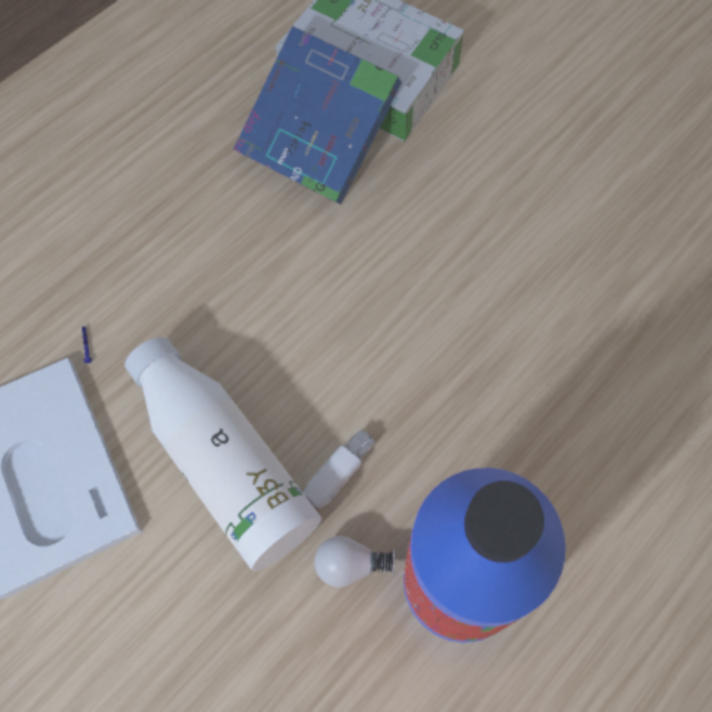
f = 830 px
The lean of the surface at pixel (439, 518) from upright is 32 deg.
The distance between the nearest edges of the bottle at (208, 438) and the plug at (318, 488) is 4 mm.
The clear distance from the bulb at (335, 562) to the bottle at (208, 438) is 10 mm.
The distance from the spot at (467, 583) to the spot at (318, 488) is 158 mm.
